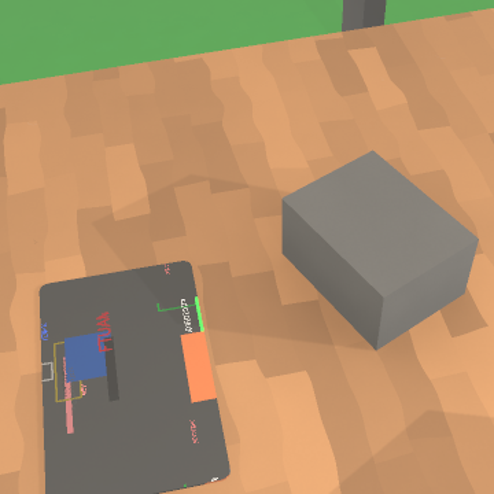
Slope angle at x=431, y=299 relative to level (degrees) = 90
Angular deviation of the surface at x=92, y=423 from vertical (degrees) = 90
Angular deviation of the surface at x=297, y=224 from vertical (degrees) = 1
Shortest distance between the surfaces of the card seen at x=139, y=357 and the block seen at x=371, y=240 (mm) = 33
